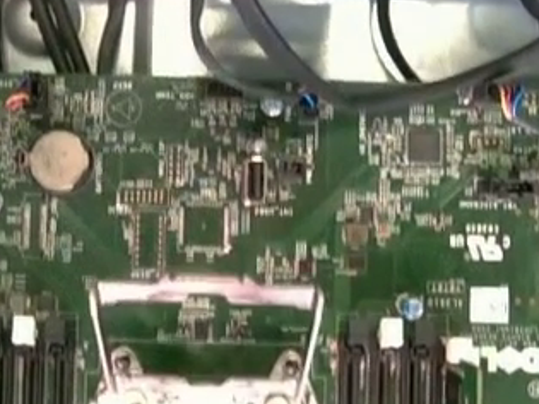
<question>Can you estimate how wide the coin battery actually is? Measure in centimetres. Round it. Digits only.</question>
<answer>2</answer>
